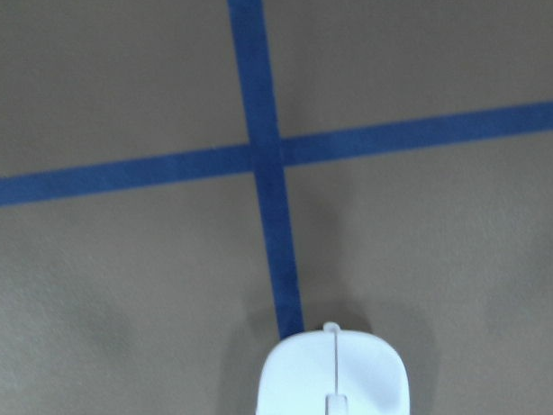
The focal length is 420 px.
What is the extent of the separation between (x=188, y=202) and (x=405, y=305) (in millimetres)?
89

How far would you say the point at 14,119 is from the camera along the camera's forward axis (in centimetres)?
13.1

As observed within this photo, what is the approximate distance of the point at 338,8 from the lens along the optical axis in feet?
0.398

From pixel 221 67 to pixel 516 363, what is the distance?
0.163 metres

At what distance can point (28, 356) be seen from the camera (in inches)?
6.47

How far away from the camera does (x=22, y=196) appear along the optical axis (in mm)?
141

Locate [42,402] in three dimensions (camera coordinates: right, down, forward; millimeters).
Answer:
(-97, 81, 173)

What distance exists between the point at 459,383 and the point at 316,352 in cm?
7.0

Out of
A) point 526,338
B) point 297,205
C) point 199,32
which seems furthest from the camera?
point 526,338

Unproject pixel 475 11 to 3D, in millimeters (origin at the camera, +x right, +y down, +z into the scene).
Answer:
(59, -58, 123)

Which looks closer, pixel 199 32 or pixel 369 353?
pixel 199 32

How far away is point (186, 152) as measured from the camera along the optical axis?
0.136 meters

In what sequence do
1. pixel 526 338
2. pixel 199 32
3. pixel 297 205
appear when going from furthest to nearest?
pixel 526 338 → pixel 297 205 → pixel 199 32

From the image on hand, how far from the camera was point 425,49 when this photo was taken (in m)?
0.127

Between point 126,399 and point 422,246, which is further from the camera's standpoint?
point 126,399

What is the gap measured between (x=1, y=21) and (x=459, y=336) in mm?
189

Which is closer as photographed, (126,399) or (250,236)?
(250,236)

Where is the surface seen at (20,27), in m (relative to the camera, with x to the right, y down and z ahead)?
(-0.074, -0.052, 0.121)

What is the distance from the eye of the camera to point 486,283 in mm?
156

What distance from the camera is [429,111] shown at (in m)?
0.135

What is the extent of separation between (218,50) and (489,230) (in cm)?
11.1

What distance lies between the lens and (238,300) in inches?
6.13

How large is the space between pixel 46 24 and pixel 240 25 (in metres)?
0.056
